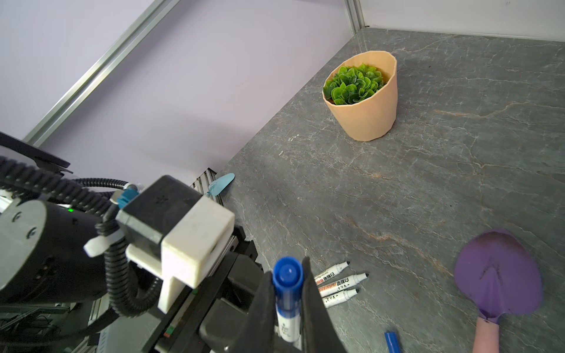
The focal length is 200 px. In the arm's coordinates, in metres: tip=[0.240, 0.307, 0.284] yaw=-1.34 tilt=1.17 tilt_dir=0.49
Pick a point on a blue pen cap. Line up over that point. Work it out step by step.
Blue pen cap: pixel (287, 272)
Going straight down, the gripper lands at: (382, 310)
Offset right in the picture ~ 0.009 m, after correcting for the viewing angle (in raw pixels, the point is left of the landing spot)
Offset up in the picture ~ 0.001 m
Picture right, in the arm's axes = (cos(yaw), sin(yaw)) = (cos(-1.34), sin(-1.34)) = (0.229, -0.973)
Picture up, in the arm's axes = (-sin(yaw), cos(yaw)) = (0.973, 0.229)
Move = offset right * picture right + offset up * picture up = 0.009 * (0.229, -0.973) + 0.001 * (0.973, 0.229) = (0.003, -0.009) m
Target = tip + move = (0.240, 0.307) + (0.003, -0.009) = (0.243, 0.298) m
Distance to move = sqrt(0.003**2 + (-0.009)**2) = 0.009 m
Already lined up (within 0.02 m)? 0.009 < 0.02, so yes
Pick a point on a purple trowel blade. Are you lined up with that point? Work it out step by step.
Purple trowel blade: pixel (497, 274)
Going straight down, the gripper lands at: (382, 310)
Offset right in the picture ~ 0.136 m
Offset up in the picture ~ 0.028 m
Picture right, in the arm's axes = (cos(yaw), sin(yaw)) = (cos(-1.34), sin(-1.34)) = (0.229, -0.973)
Picture up, in the arm's axes = (-sin(yaw), cos(yaw)) = (0.973, 0.229)
Move = offset right * picture right + offset up * picture up = 0.136 * (0.229, -0.973) + 0.028 * (0.973, 0.229) = (0.058, -0.126) m
Target = tip + move = (0.240, 0.307) + (0.058, -0.126) = (0.298, 0.181) m
Distance to move = sqrt(0.058**2 + (-0.126)**2) = 0.139 m
Lined up (within 0.02 m)? 0.139 >= 0.02, so no
